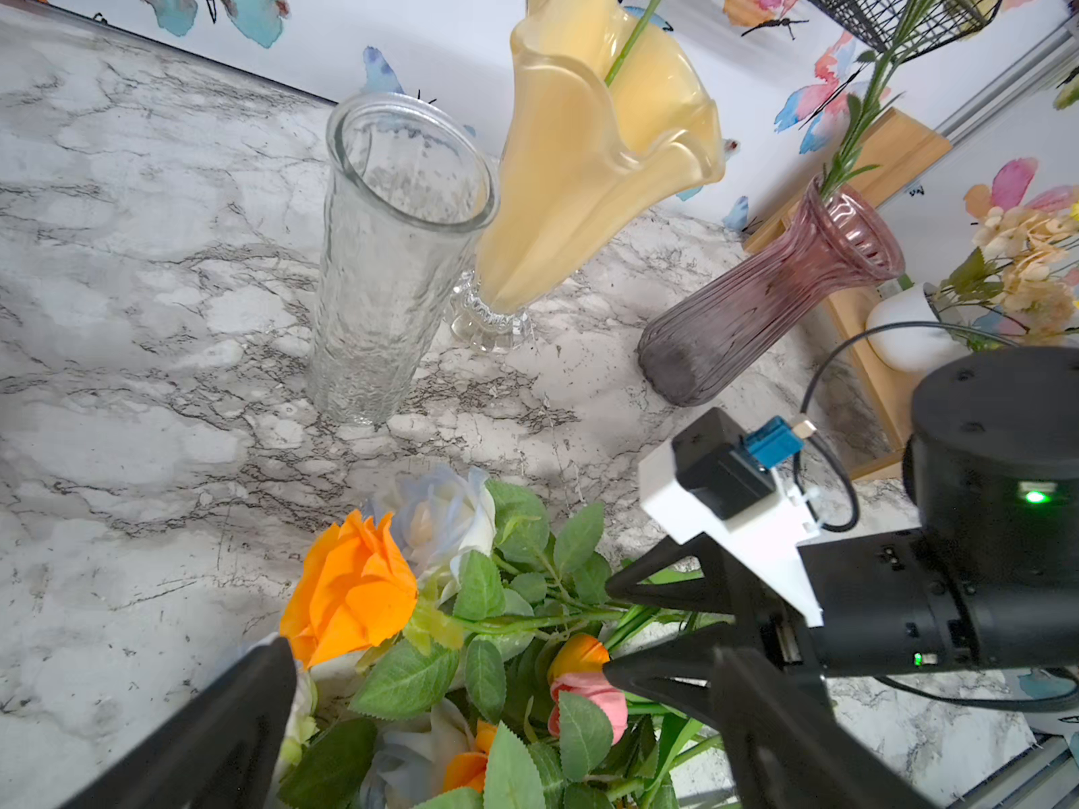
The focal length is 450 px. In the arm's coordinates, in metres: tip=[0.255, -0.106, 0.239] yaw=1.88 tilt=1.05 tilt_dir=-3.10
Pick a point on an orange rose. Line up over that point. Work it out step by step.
Orange rose: at (354, 599)
Going straight down, the gripper lands at: (374, 681)
Offset right in the image: about -0.017 m
Offset up in the image: about 0.029 m
Image right, in the arm's axes = (cos(yaw), sin(yaw)) = (cos(1.88), sin(1.88)) = (-0.304, 0.953)
Image up, in the arm's axes = (-sin(yaw), cos(yaw)) = (-0.953, -0.304)
Move = offset right * image right + offset up * image up = -0.017 * (-0.304, 0.953) + 0.029 * (-0.953, -0.304) = (-0.022, -0.025) m
Goal = tip + move = (0.255, -0.106) + (-0.022, -0.025) = (0.233, -0.131) m
Length of the move = sqrt((-0.022)^2 + (-0.025)^2) = 0.033 m
Lined up to begin with (within 0.02 m)? 0.033 >= 0.02, so no
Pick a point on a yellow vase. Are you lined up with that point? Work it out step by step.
Yellow vase: at (605, 150)
Going straight down, the gripper lands at: (374, 681)
Offset right in the image: about 0.059 m
Offset up in the image: about 0.216 m
Image right, in the arm's axes = (cos(yaw), sin(yaw)) = (cos(1.88), sin(1.88)) = (-0.304, 0.953)
Image up, in the arm's axes = (-sin(yaw), cos(yaw)) = (-0.953, -0.304)
Move = offset right * image right + offset up * image up = 0.059 * (-0.304, 0.953) + 0.216 * (-0.953, -0.304) = (-0.224, -0.009) m
Goal = tip + move = (0.255, -0.106) + (-0.224, -0.009) = (0.031, -0.115) m
Length of the move = sqrt((-0.224)^2 + (-0.009)^2) = 0.224 m
Lined up (within 0.02 m)? 0.224 >= 0.02, so no
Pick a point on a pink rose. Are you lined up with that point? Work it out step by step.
Pink rose: at (587, 683)
Going straight down, the gripper lands at: (374, 681)
Offset right in the image: about 0.106 m
Offset up in the image: about 0.000 m
Image right, in the arm's axes = (cos(yaw), sin(yaw)) = (cos(1.88), sin(1.88)) = (-0.304, 0.953)
Image up, in the arm's axes = (-sin(yaw), cos(yaw)) = (-0.953, -0.304)
Move = offset right * image right + offset up * image up = 0.106 * (-0.304, 0.953) + 0.000 * (-0.953, -0.304) = (-0.032, 0.101) m
Goal = tip + move = (0.255, -0.106) + (-0.032, 0.101) = (0.223, -0.005) m
Length of the move = sqrt((-0.032)^2 + 0.101^2) = 0.106 m
Lined up (within 0.02 m)? 0.106 >= 0.02, so no
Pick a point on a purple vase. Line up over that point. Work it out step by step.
Purple vase: at (835, 251)
Going straight down, the gripper lands at: (374, 681)
Offset right in the image: about 0.272 m
Offset up in the image: about 0.257 m
Image right, in the arm's axes = (cos(yaw), sin(yaw)) = (cos(1.88), sin(1.88)) = (-0.304, 0.953)
Image up, in the arm's axes = (-sin(yaw), cos(yaw)) = (-0.953, -0.304)
Move = offset right * image right + offset up * image up = 0.272 * (-0.304, 0.953) + 0.257 * (-0.953, -0.304) = (-0.328, 0.181) m
Goal = tip + move = (0.255, -0.106) + (-0.328, 0.181) = (-0.073, 0.075) m
Length of the move = sqrt((-0.328)^2 + 0.181^2) = 0.375 m
Lined up to begin with (within 0.02 m)? 0.375 >= 0.02, so no
